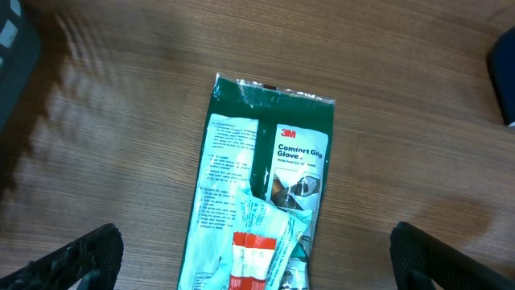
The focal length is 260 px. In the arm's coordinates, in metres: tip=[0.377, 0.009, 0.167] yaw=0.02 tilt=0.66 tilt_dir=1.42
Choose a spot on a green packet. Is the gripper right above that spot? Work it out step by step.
Green packet: at (265, 150)
Going straight down, the gripper lands at: (238, 212)
Offset right in the picture ≈ 0.027 m
Offset up in the picture ≈ 0.062 m
Picture right, in the arm's axes = (cos(yaw), sin(yaw)) = (cos(0.02), sin(0.02)) = (1.000, 0.020)
Picture up, in the arm's axes = (-sin(yaw), cos(yaw)) = (-0.020, 1.000)
Move = offset right · picture right + offset up · picture up = 0.027 · (1.000, 0.020) + 0.062 · (-0.020, 1.000) = (0.026, 0.063) m
New position = tip + move = (0.377, 0.009) + (0.026, 0.063) = (0.403, 0.072) m
Distance to move = √(0.026² + 0.063²) = 0.068 m
Lined up (within 0.02 m)? 0.068 ≥ 0.02, so no
